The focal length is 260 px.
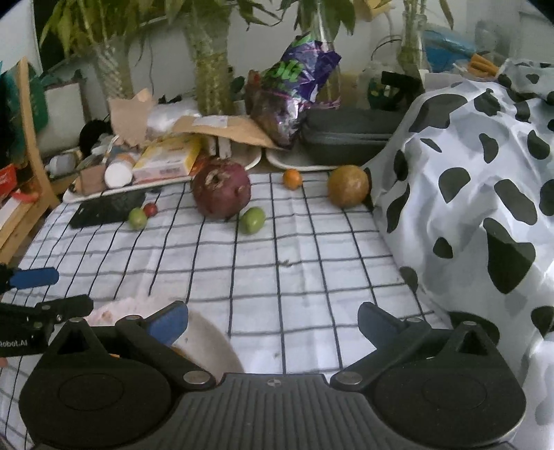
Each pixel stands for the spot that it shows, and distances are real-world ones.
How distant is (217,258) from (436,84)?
1.548 feet

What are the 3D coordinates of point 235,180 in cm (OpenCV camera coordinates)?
(-4.6, -7.2, 29.7)

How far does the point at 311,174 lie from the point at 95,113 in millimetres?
1003

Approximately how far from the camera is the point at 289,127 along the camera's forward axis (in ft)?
1.328

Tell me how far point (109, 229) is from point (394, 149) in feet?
1.402

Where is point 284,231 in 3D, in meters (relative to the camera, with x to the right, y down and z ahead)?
(0.012, -0.012, 0.308)

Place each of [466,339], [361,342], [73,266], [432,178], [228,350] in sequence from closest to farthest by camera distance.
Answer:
1. [466,339]
2. [228,350]
3. [361,342]
4. [432,178]
5. [73,266]

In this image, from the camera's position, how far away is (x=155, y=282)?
266 millimetres

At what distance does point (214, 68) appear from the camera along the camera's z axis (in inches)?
16.27

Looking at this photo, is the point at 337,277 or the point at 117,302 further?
the point at 337,277

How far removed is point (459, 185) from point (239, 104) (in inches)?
26.52

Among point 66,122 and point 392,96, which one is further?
point 66,122

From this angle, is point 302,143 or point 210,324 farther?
point 302,143

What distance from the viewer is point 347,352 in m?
0.198

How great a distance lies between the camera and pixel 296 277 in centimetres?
25.9

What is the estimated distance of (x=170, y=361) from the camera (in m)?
0.062

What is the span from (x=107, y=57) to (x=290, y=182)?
484 millimetres

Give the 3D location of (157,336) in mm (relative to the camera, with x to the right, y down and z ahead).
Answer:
(-47, 38, 92)

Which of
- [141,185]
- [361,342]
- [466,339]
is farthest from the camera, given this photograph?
[141,185]

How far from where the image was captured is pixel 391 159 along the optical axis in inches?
12.30

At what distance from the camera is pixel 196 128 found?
0.360 meters

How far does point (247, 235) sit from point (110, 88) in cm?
47.6

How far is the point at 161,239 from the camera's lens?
0.314 meters
